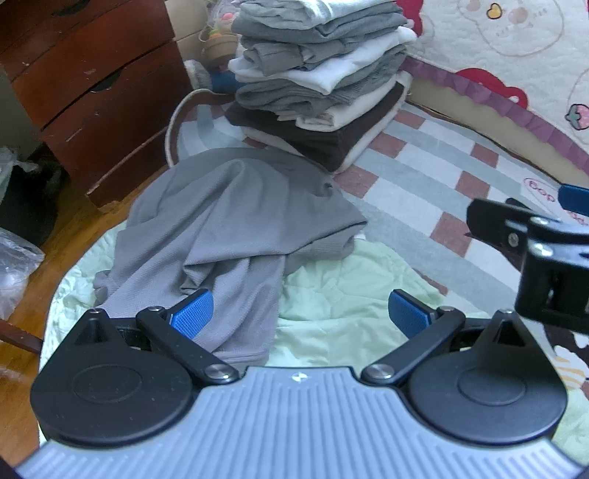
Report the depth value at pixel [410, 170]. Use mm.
502 millimeters
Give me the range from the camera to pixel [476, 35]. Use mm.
387 millimeters
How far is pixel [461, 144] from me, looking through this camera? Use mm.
536 millimeters
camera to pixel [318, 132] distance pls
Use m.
0.430 meters
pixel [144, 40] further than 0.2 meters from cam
Yep
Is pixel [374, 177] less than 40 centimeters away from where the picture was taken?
Nope
